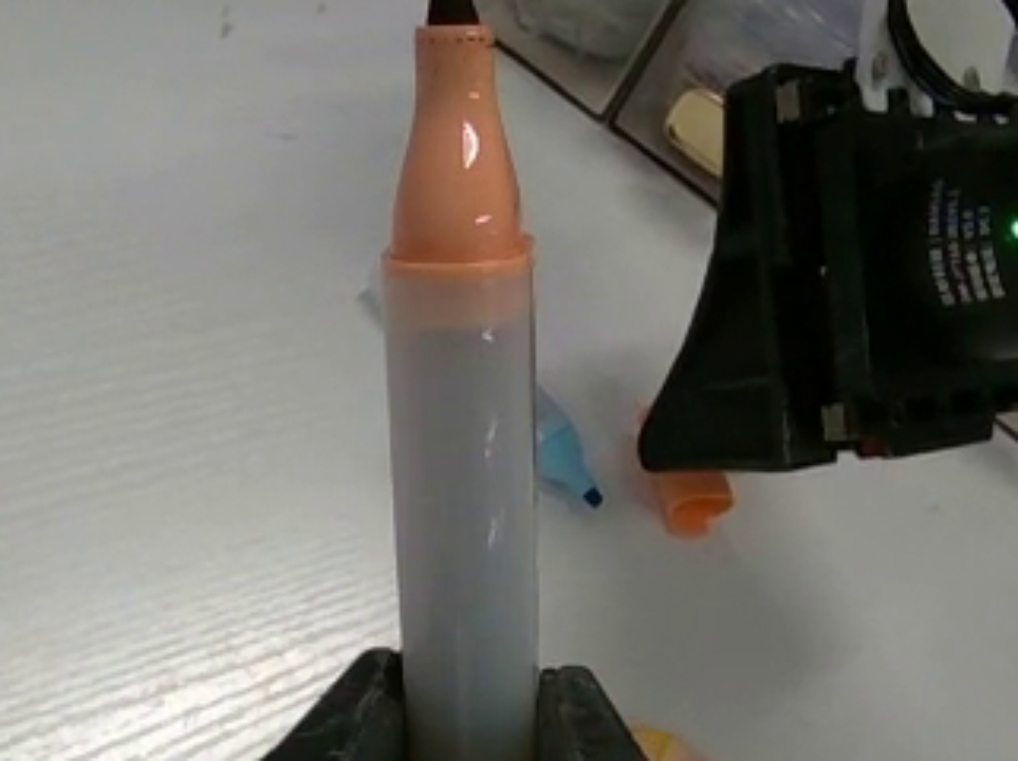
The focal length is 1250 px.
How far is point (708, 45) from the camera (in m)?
0.463
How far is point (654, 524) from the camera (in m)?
0.401
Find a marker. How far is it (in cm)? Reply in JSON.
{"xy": [458, 267], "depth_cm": 11.1}
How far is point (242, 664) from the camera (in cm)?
31.6
